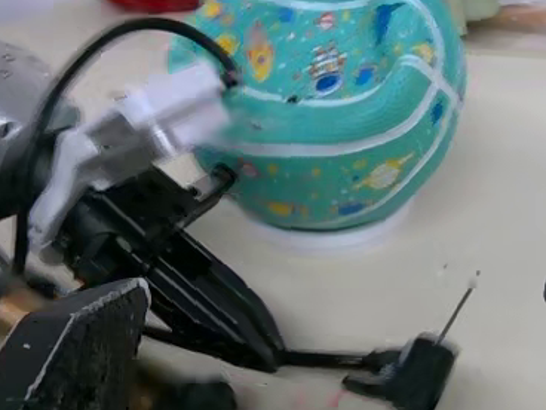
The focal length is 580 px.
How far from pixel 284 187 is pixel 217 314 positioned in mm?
86

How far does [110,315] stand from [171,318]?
164mm

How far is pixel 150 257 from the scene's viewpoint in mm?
235

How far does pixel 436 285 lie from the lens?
29.7 centimetres

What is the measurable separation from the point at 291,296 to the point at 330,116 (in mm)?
96

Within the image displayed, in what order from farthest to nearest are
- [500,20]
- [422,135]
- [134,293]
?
[500,20]
[422,135]
[134,293]

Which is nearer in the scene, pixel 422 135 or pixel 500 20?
pixel 422 135

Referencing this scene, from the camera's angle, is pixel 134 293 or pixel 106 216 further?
pixel 106 216

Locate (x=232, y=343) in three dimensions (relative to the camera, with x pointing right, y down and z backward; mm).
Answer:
(-17, 57, -236)

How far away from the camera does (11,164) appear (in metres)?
0.24

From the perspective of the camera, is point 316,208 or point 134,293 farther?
point 316,208

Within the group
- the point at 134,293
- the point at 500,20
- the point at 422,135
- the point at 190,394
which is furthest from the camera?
the point at 500,20

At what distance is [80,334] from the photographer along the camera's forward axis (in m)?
0.07

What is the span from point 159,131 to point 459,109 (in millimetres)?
175

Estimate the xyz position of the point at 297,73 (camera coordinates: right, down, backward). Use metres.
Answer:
(0.014, -0.076, -0.345)

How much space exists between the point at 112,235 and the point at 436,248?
180 mm

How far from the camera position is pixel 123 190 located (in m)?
0.24

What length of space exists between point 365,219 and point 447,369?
0.372ft

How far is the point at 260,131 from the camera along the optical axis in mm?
289

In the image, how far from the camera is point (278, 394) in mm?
255

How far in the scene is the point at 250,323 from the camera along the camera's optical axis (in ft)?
0.79

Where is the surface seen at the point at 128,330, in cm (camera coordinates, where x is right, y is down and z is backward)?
(-2.3, 2.0, -9.1)

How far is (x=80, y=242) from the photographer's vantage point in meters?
0.23
